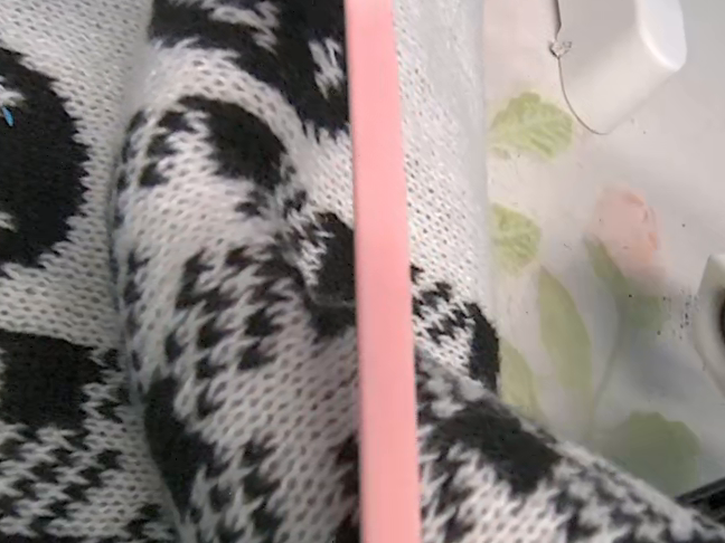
<question>how much further is point (715, 111) than point (512, 111) from the cam</question>
<answer>10.9 cm</answer>
<question>How distant is point (715, 111) from point (512, 111)?</question>
<answer>17.3 cm</answer>
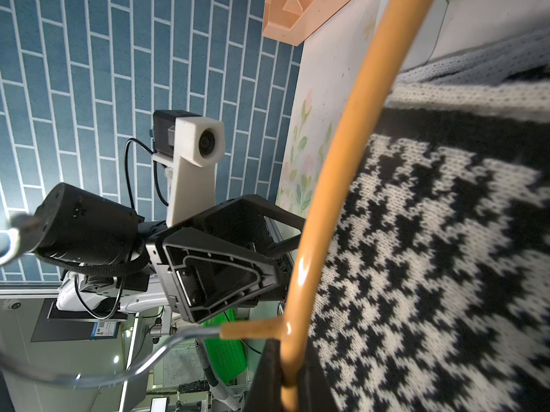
<question>How distant is point (163, 61) from point (543, 202)?</question>
<answer>66.3 cm</answer>
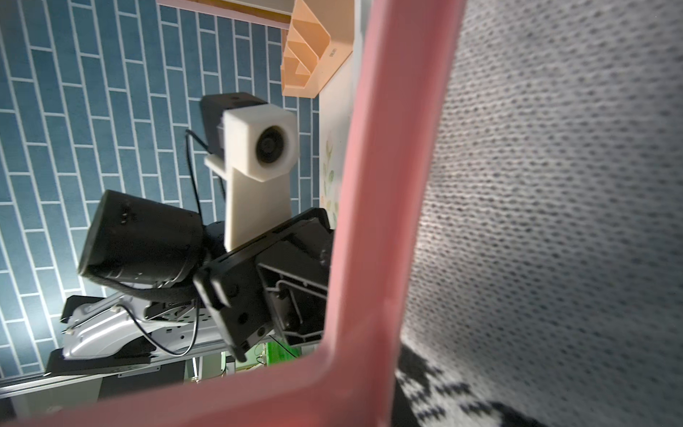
<question>How distant is the scarf at (558, 183) from point (97, 327)?</question>
<answer>45.4 cm</answer>
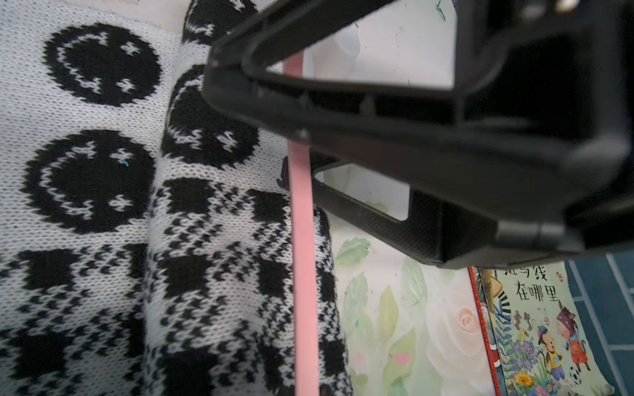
<question>How distant is point (357, 268) from point (143, 345)?</question>
<answer>16.0 cm</answer>
